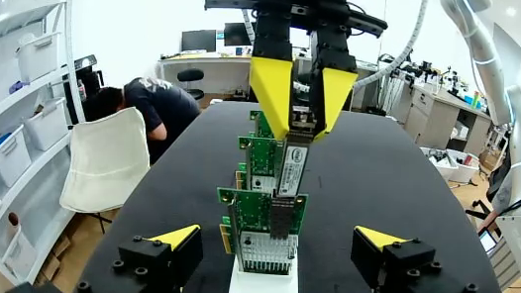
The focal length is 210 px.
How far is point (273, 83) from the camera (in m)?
0.117
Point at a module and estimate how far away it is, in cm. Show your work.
Position in the image: (260, 228)
Edge pixels: (232, 187), (306, 202)
Apparent size = √((306 − 232)² + (202 − 187)²) = 76 px
Real size ≈ 5.4 cm
Distance = focal length × real size ÷ apparent size = 210 × 5.4 ÷ 76 = 14.9 cm
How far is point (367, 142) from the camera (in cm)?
53.7
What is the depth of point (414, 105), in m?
1.738
